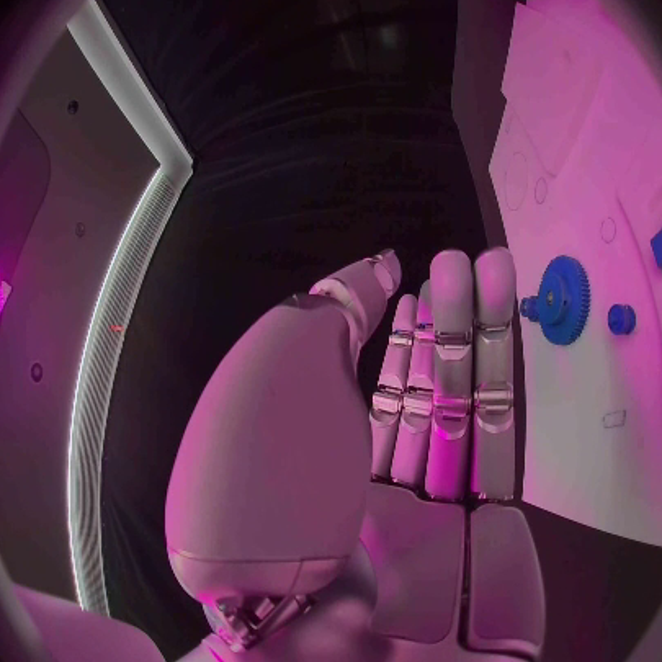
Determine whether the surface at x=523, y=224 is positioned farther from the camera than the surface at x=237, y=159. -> no
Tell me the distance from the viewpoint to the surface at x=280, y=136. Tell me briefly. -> 0.918 meters from the camera.
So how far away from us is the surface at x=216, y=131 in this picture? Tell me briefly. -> It's about 1.112 meters away.
